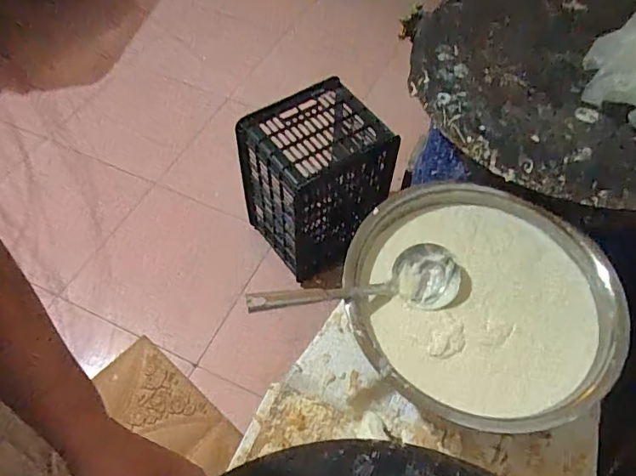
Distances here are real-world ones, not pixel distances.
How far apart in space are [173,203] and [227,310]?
0.424 m

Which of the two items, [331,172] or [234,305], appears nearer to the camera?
[331,172]

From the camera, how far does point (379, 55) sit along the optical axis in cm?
124.2

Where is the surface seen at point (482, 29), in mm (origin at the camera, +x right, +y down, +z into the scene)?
(348, -441, 1046)

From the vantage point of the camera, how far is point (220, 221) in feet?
5.436

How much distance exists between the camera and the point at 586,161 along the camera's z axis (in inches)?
30.95

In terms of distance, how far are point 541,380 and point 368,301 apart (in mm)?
270

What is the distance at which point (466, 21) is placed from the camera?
1027 mm

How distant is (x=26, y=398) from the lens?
34.6 cm

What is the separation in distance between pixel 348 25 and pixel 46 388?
3.737 ft

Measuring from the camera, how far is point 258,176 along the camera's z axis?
53.84 inches

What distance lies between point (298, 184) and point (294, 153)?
0.082m

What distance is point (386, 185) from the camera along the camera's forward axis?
1437 mm

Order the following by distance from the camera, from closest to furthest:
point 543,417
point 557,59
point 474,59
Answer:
1. point 543,417
2. point 557,59
3. point 474,59

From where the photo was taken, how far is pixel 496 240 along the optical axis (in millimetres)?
851

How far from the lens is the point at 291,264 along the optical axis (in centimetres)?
157.5

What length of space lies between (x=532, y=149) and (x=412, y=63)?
31.3cm

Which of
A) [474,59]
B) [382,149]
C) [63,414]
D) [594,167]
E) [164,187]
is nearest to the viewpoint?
[63,414]

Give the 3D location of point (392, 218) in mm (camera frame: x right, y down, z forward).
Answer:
(129, -33, 856)

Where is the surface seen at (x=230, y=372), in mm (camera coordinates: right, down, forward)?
(-250, 387, 1420)

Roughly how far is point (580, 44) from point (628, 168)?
16.47 inches

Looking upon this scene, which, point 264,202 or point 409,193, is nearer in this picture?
point 409,193

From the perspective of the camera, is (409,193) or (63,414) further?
(409,193)
